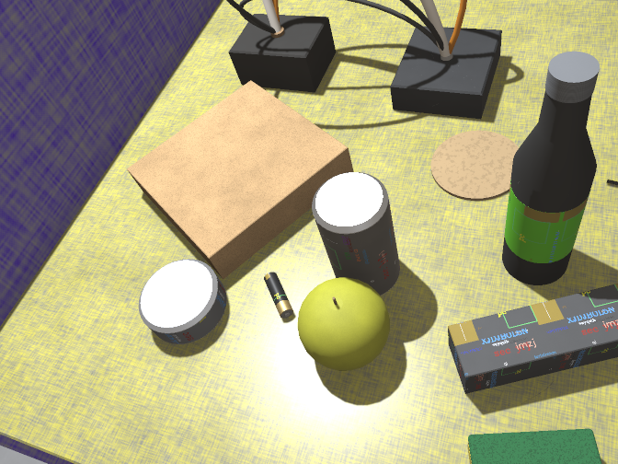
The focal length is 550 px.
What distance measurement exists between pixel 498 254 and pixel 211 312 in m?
0.29

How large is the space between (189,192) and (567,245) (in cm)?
39.1

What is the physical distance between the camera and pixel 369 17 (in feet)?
2.66

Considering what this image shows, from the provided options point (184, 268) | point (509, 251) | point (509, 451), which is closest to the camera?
point (509, 451)

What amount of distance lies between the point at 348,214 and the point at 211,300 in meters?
0.18

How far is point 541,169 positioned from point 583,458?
0.21m

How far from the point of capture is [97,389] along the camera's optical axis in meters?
0.56

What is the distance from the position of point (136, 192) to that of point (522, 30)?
0.54 m

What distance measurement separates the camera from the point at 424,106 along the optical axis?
2.177ft

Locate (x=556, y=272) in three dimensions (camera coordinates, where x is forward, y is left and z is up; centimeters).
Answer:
(50.0, -22.6, -3.6)

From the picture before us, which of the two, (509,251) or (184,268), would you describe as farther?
(184,268)

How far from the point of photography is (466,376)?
0.44 metres

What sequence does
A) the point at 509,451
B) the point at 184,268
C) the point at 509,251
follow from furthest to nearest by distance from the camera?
the point at 184,268 → the point at 509,251 → the point at 509,451

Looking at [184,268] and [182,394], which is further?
[184,268]

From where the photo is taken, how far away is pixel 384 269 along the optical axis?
51.1cm

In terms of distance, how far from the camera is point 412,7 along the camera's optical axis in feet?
1.94

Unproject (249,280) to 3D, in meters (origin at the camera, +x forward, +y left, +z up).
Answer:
(0.592, 0.063, -0.052)

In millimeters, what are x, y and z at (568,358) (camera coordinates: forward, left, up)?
(446, -211, -103)

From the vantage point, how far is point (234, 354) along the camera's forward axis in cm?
54.5

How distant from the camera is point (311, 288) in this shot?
22.39 inches

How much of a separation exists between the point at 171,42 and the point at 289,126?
0.980 feet

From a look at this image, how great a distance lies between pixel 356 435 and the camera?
47.5 centimetres
